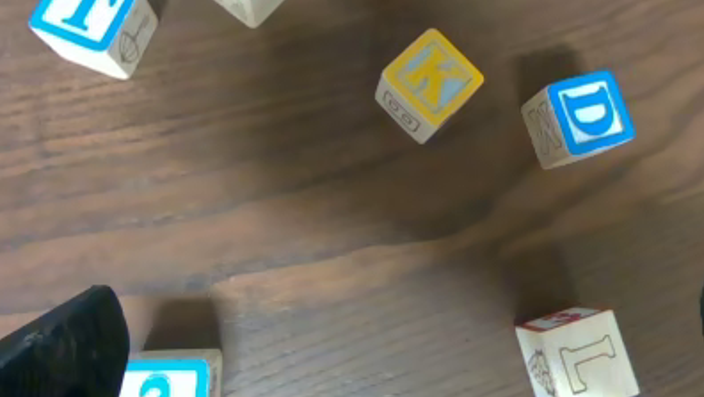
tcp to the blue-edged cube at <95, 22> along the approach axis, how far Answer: about 13.3 cm
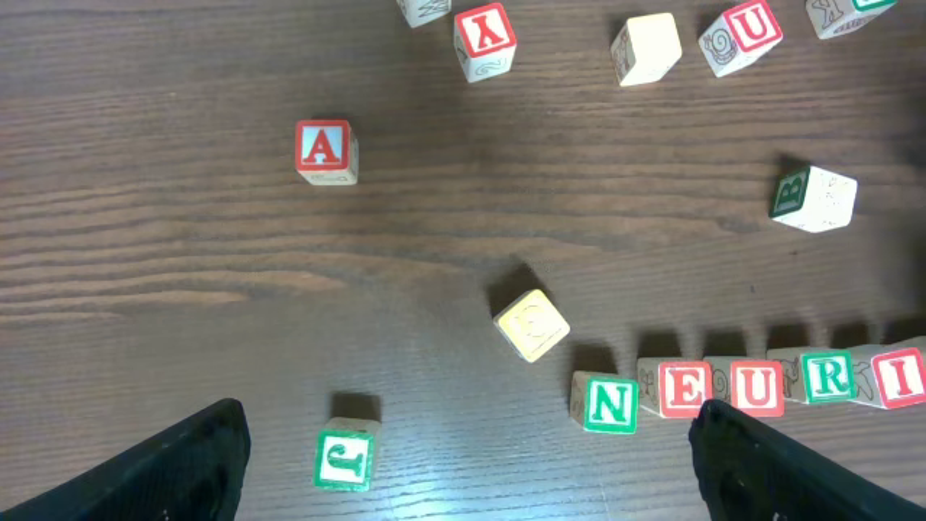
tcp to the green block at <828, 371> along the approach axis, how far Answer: about 13.5 cm
